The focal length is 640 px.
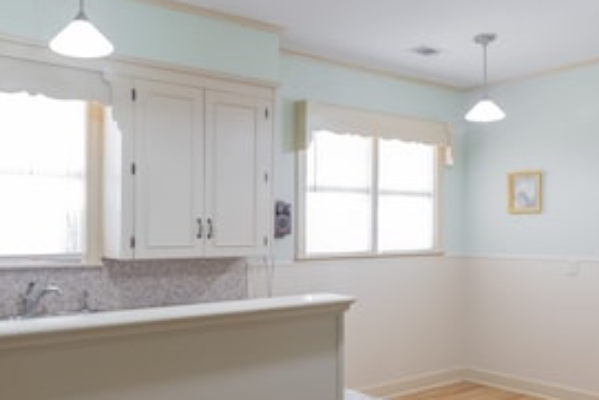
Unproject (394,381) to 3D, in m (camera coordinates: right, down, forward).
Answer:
(0.78, 1.52, 5.16)

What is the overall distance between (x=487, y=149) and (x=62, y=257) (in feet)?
12.6

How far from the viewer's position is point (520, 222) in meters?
5.49

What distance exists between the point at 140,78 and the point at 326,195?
1908 millimetres

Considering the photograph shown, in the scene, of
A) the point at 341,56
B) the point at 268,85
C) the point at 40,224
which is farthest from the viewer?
the point at 341,56

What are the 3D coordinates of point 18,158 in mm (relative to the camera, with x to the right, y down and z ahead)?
(-1490, -208, 3364)

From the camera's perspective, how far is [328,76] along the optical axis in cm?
500

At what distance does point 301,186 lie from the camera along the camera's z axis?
4.79 metres

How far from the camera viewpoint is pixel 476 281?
5.75m

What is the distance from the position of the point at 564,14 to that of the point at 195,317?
3736 millimetres

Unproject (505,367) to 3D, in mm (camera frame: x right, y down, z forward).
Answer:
(1780, 1480, 5463)

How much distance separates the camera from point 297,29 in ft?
14.2

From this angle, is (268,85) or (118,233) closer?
(118,233)

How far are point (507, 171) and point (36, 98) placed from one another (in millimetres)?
3878

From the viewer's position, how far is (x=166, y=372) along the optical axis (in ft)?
3.44

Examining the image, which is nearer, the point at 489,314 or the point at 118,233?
the point at 118,233

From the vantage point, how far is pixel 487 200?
576 cm

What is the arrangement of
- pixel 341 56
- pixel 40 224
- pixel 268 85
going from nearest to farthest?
1. pixel 40 224
2. pixel 268 85
3. pixel 341 56

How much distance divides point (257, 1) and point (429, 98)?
236 centimetres

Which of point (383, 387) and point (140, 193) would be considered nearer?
point (140, 193)

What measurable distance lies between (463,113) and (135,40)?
3.33 m

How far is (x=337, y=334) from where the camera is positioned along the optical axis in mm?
1302

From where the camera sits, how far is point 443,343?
5.61 metres
